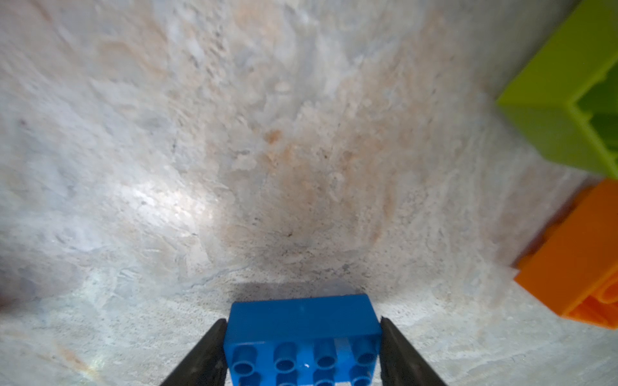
* **the surface at (480, 106) distance from viewpoint (millimetres):** 71
* **the surface at (396, 98) distance from viewpoint (millimetres):** 68
* **the surface at (59, 306) distance from viewpoint (millimetres):** 94
* **the surface at (504, 358) distance from viewpoint (millimetres):** 134
* **the surface at (87, 251) distance from viewpoint (millimetres):** 84
* **the surface at (407, 122) distance from viewpoint (millimetres):** 72
* **the surface at (255, 141) depth value (millimetres):** 71
* **the surface at (504, 358) to the surface at (87, 251) straight line (millimetres):** 227
